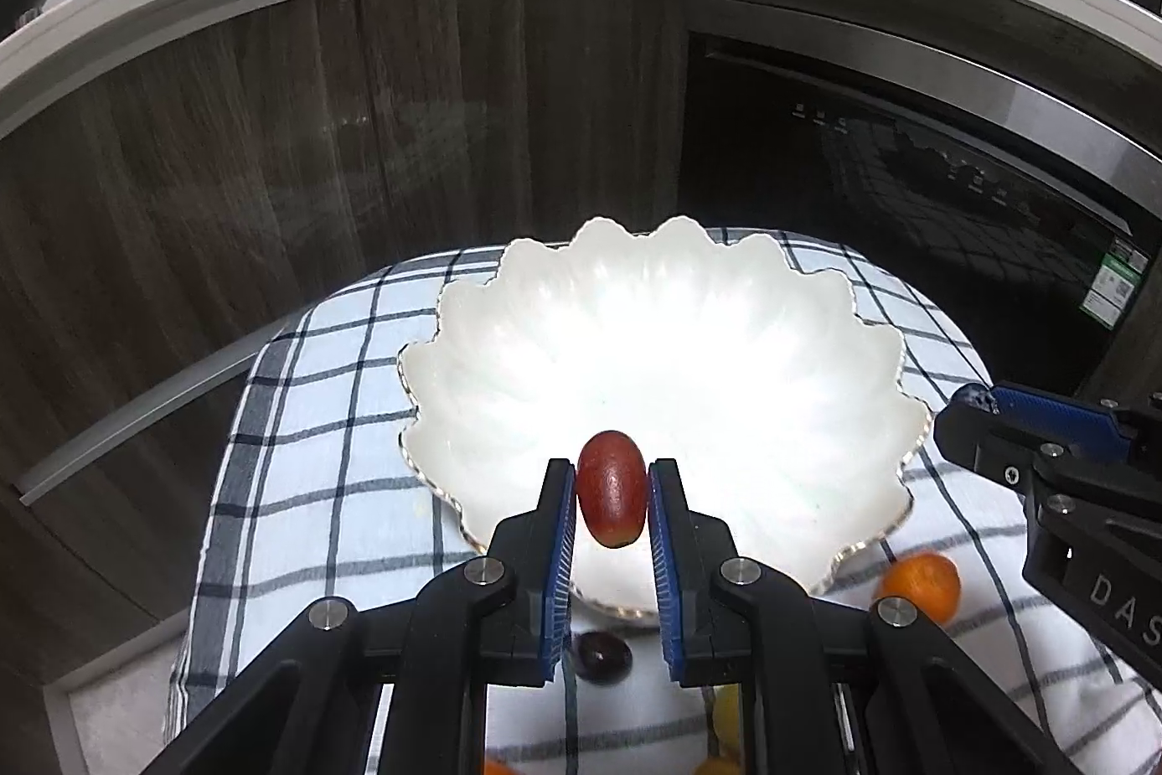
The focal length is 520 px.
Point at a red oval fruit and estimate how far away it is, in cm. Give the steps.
Position in the image: (609, 474)
Opposite edges: (611, 431), (611, 547)
Size in the image = 547 − 431 = 116 px
Actual size ≈ 2.9 cm
Distance from the camera = focal length × actual size ÷ size in the image = 520 × 2.9 ÷ 116 = 13.0 cm
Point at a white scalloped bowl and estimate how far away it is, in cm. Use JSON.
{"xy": [735, 364], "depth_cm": 34.8}
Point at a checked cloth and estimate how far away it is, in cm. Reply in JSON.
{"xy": [321, 508], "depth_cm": 25.3}
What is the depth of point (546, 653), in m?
0.06
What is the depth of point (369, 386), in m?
0.33
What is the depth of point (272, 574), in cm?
21.7
